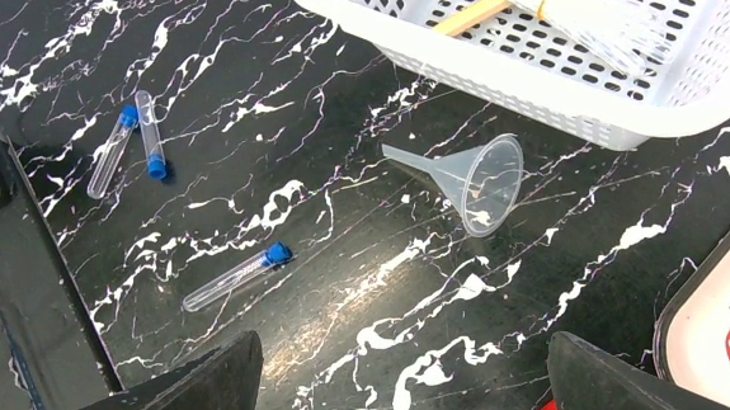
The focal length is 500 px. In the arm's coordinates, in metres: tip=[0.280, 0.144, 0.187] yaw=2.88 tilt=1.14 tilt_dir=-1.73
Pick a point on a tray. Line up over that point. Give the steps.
Tray: at (721, 348)
Where the gripper would land: (466, 379)
Error right in the picture ≈ 0.147 m
Error up in the picture ≈ 0.015 m
Picture right, in the arm's axes = (cos(yaw), sin(yaw)) = (cos(2.88), sin(2.88)) = (-0.966, 0.259)
Picture up, in the arm's axes = (-sin(yaw), cos(yaw)) = (-0.259, -0.966)
Move = error right × picture right + error up × picture up = 0.147 × (-0.966, 0.259) + 0.015 × (-0.259, -0.966) = (-0.146, 0.024) m
Target = tip + move = (0.280, 0.144) + (-0.146, 0.024) = (0.134, 0.168) m
Length of the move = √((-0.146)² + 0.024²) = 0.148 m
Already lined up (within 0.02 m)? 0.148 ≥ 0.02, so no
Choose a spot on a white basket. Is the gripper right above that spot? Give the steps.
White basket: at (729, 15)
Where the gripper would land: (466, 379)
Error right in the picture ≈ 0.164 m
Error up in the picture ≈ 0.199 m
Picture right, in the arm's axes = (cos(yaw), sin(yaw)) = (cos(2.88), sin(2.88)) = (-0.966, 0.259)
Picture up, in the arm's axes = (-sin(yaw), cos(yaw)) = (-0.259, -0.966)
Move = error right × picture right + error up × picture up = 0.164 × (-0.966, 0.259) + 0.199 × (-0.259, -0.966) = (-0.210, -0.150) m
Target = tip + move = (0.280, 0.144) + (-0.210, -0.150) = (0.070, -0.006) m
Length of the move = √((-0.210)² + (-0.150)²) = 0.258 m
Lined up (within 0.02 m)? 0.258 ≥ 0.02, so no
